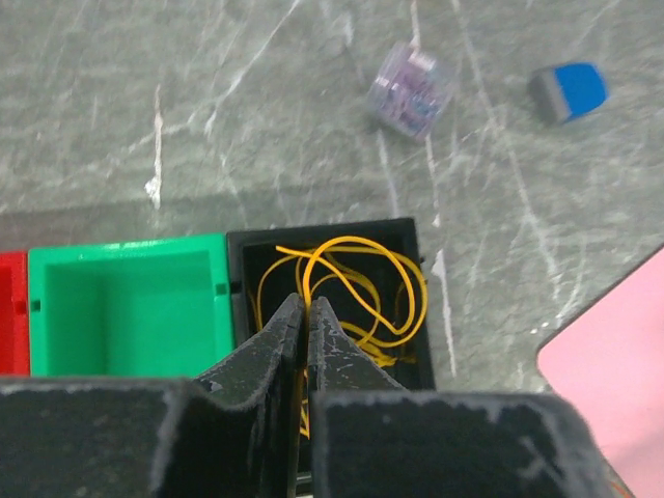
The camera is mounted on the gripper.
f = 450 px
For someone behind the camera facing the same way, is the green bin at x=129, y=298 on their right-hand side? Format: JSON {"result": "no"}
A person stands in front of the camera, facing it. Which of their hands, left or right, is farther from the blue eraser? Format: JSON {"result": "right"}
